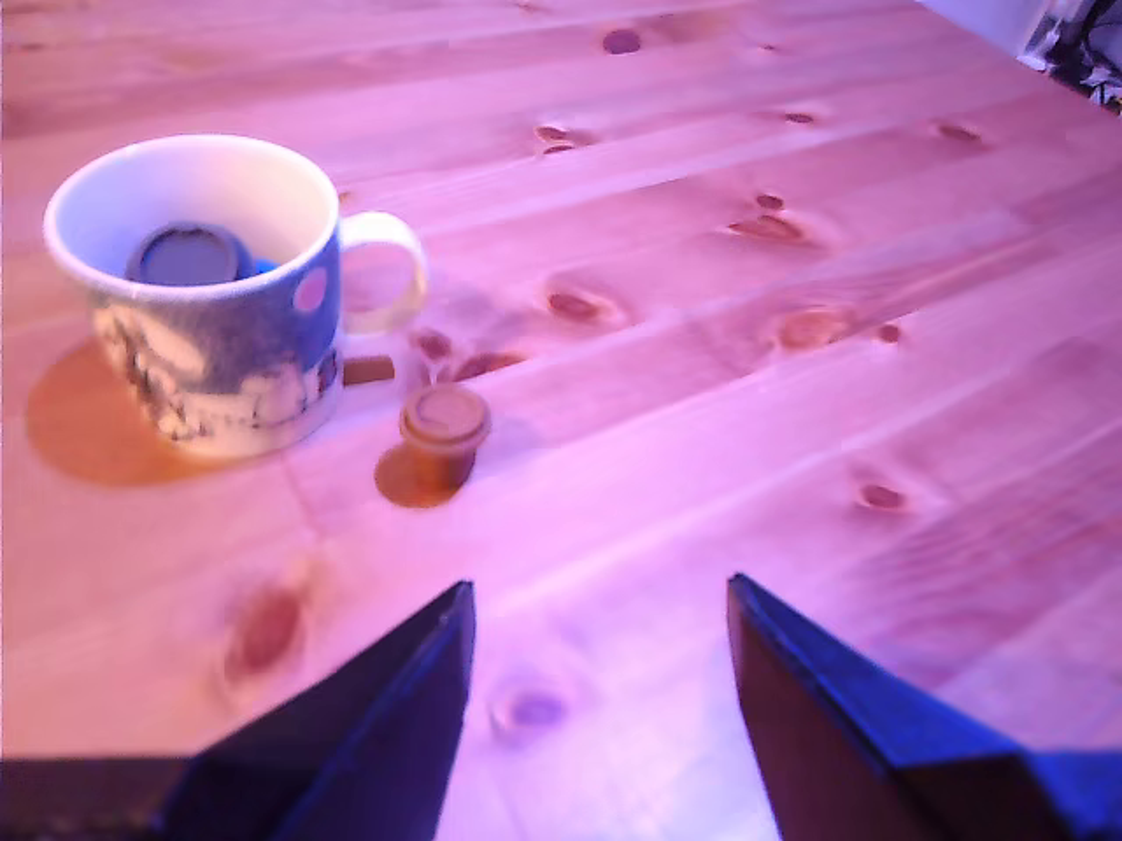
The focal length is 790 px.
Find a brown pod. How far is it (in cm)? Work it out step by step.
Pixel: (446, 419)
Endpoints: (419, 479), (460, 386)
Apparent span = sqrt((460 - 419)^2 + (479 - 386)^2) = 102 px
Physical span: about 3.6 cm
Distance from the camera = focal length * physical span / apparent span = 790 * 3.6 / 102 = 27.9 cm
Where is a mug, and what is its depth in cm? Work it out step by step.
Pixel: (232, 363)
Endpoints: (110, 358), (337, 203)
Apparent span = sqrt((337 - 110)^2 + (358 - 203)^2) = 275 px
Physical span: about 8.4 cm
Distance from the camera = focal length * physical span / apparent span = 790 * 8.4 / 275 = 24.1 cm
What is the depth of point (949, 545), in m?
0.292
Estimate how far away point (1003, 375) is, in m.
0.360
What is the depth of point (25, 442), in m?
0.273
